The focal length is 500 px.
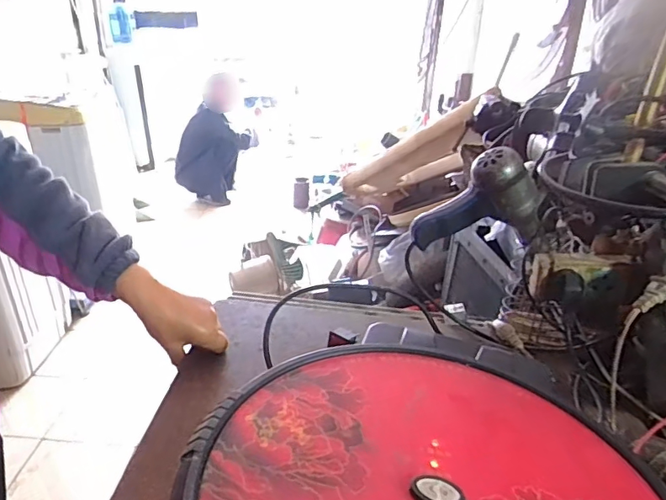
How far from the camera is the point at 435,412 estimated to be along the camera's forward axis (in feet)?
1.336

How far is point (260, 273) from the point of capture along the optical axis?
1.721 meters

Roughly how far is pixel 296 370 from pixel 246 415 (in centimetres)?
7.0

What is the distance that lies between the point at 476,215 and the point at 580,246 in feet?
0.524

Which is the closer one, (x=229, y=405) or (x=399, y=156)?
(x=229, y=405)

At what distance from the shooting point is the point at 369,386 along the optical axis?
41.9 centimetres

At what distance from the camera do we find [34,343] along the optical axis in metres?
1.740

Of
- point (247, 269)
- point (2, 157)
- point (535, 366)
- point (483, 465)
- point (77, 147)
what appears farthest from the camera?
point (77, 147)

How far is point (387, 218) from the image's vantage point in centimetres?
242.7

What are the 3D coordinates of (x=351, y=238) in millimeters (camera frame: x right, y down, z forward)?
(84, -51, 2492)

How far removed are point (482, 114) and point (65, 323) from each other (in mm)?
1751

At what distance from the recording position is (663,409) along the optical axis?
0.575 m

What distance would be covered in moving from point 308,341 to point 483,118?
127.5 cm

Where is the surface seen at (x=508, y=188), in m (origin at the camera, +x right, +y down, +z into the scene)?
(0.209, -0.072, 0.637)

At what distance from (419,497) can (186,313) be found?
352 millimetres

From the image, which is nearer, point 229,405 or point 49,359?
point 229,405

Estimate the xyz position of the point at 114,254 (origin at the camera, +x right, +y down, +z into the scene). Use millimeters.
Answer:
(-252, 6, 560)

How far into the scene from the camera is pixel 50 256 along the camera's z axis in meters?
0.553

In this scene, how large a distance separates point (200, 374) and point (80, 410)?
4.235 ft

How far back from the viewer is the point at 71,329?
202.8 cm

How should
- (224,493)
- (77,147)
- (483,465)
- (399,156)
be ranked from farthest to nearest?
(77,147) → (399,156) → (483,465) → (224,493)

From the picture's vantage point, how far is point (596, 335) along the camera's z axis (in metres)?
0.698

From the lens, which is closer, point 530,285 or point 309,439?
point 309,439
